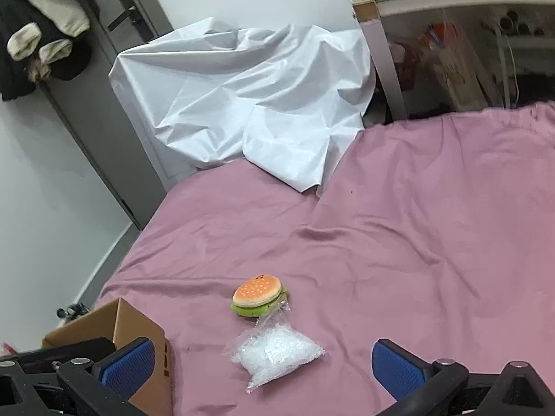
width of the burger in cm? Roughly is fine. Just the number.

6

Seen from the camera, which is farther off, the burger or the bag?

burger

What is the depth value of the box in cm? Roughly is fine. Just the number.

36

